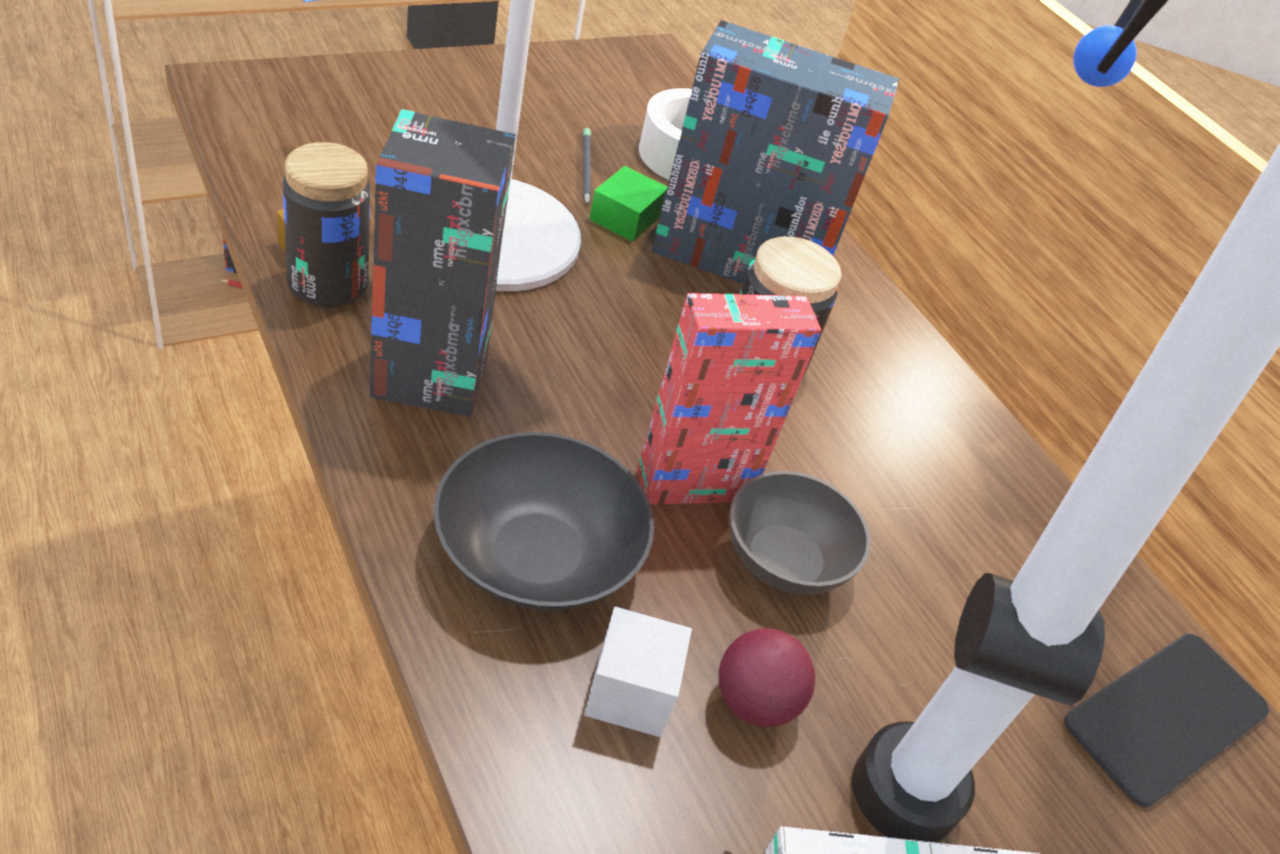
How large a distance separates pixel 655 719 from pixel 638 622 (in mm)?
61

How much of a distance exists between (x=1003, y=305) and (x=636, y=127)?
50.3 cm

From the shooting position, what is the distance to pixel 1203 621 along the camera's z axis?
3.944 feet

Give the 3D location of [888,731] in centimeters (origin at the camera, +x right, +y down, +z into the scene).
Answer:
(15.7, 19.2, 70.8)

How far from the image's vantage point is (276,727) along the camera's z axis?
1.476 meters

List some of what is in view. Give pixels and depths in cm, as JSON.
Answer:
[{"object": "pen", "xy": [587, 165], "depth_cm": 112.7}, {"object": "phone", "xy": [1165, 718], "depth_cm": 79.0}]

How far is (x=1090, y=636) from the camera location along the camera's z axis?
56.4 centimetres

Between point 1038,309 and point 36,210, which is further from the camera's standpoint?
point 36,210

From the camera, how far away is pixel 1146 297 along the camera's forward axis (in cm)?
118.2

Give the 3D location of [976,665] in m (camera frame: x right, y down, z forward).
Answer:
(0.171, 0.122, 0.572)

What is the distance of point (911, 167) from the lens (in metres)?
1.456

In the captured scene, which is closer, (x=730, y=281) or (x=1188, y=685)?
(x=1188, y=685)

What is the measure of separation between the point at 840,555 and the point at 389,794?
33.88 inches

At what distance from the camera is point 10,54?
238.5 centimetres

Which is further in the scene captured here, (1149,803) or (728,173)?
(728,173)

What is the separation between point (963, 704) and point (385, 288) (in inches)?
18.38

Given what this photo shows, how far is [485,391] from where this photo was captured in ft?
2.932

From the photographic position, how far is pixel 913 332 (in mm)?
1053
